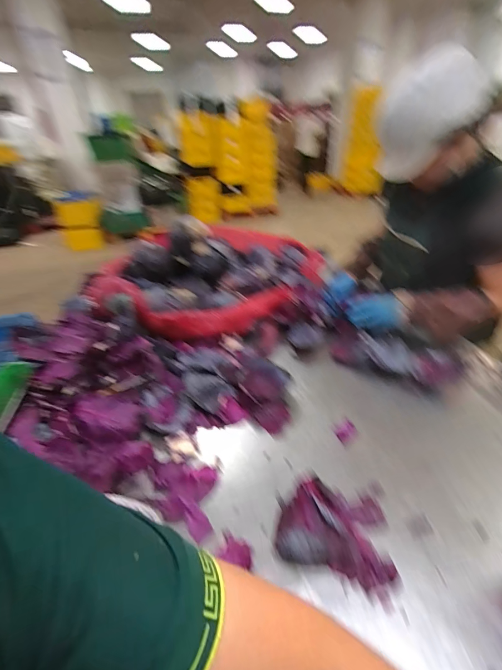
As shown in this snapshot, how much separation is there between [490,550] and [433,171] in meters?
0.773

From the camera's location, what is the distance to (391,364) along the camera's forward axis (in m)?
0.804

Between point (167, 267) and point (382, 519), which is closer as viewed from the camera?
point (382, 519)

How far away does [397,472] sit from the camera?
58.8 centimetres

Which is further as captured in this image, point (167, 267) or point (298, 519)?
point (167, 267)

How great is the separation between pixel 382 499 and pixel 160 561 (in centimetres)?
47.7

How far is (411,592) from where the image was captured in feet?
1.454

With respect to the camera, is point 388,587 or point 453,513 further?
point 453,513

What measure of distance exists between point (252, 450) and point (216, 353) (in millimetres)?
306

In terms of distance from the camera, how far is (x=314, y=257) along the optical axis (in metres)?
1.174

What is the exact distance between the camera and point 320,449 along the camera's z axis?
0.630m

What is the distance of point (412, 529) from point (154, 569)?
474 mm

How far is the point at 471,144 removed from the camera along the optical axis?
698 millimetres

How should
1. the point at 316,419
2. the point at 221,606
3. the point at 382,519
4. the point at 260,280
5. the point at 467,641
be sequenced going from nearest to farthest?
the point at 221,606, the point at 467,641, the point at 382,519, the point at 316,419, the point at 260,280

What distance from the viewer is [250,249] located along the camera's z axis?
125.4cm

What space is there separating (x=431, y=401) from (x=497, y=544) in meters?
0.299

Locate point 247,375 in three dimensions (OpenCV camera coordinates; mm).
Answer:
(-9, 100, 762)

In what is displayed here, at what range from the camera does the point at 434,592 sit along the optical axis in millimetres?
441

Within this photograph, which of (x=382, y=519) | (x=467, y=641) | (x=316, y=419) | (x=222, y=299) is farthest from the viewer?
(x=222, y=299)

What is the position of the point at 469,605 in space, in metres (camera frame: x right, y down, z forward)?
(0.296, 0.365, 0.423)

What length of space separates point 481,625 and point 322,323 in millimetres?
656

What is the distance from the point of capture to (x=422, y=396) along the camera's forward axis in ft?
2.391

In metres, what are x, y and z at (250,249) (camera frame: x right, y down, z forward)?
(-0.001, -0.343, 1.254)
